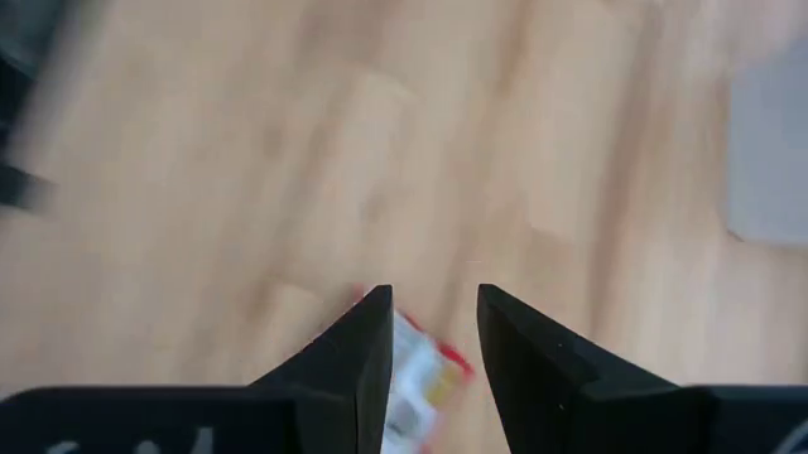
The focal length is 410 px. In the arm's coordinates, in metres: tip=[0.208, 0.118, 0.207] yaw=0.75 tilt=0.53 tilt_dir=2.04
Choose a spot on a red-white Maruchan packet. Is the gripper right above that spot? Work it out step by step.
Red-white Maruchan packet: pixel (433, 372)
Going straight down, the gripper lands at: (367, 293)
Error right in the image ~ 0.054 m
Error up in the image ~ -0.062 m
Image right, in the arm's axes = (cos(yaw), sin(yaw)) = (cos(0.75), sin(0.75)) = (0.732, 0.682)
Image up, in the arm's axes = (-sin(yaw), cos(yaw)) = (-0.682, 0.732)
Move = error right * image right + error up * image up = 0.054 * (0.732, 0.682) + (-0.062) * (-0.682, 0.732) = (0.082, -0.009) m
New position = tip + move = (0.208, 0.118) + (0.082, -0.009) = (0.290, 0.109) m
Length of the move = sqrt(0.082**2 + (-0.009)**2) = 0.082 m
Lined up (within 0.02 m)? 0.082 >= 0.02, so no
